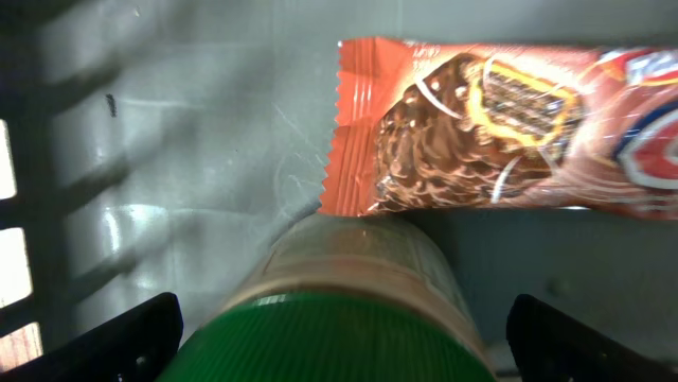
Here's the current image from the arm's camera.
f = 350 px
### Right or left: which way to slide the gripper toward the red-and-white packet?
right

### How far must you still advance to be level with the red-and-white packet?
1.5 cm

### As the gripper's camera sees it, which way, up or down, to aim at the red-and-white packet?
up

